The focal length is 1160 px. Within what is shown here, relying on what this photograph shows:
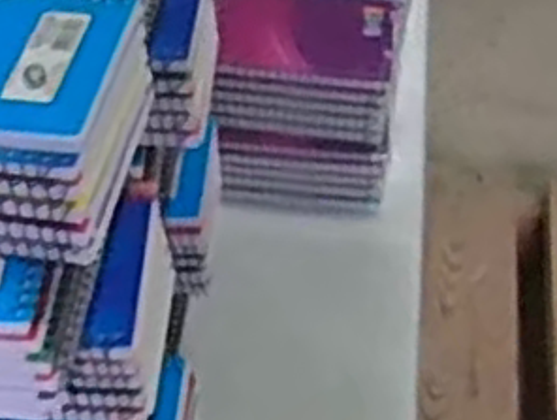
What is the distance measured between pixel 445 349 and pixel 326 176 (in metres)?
0.771

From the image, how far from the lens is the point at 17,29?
0.439 metres

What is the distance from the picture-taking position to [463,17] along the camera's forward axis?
7.430ft

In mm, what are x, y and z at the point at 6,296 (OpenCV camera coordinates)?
(-99, 31, 432)

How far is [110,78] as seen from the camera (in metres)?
0.423

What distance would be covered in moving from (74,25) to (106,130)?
0.047 metres

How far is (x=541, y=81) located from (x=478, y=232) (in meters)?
0.745

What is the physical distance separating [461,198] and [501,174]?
288 millimetres

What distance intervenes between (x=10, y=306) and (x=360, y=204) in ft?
1.203

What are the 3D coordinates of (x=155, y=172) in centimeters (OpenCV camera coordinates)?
(-6.0, -1.9, 57.1)

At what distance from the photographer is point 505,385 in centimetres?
144.7

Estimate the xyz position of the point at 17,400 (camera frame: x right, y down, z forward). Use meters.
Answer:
(-0.099, 0.072, 0.453)

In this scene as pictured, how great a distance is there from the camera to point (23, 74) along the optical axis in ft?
1.379

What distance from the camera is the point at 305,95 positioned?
0.716 m

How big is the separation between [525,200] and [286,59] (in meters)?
1.026

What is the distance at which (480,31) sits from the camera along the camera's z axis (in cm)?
228.0

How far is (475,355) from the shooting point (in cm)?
146.9

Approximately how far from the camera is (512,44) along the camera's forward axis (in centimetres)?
225.1
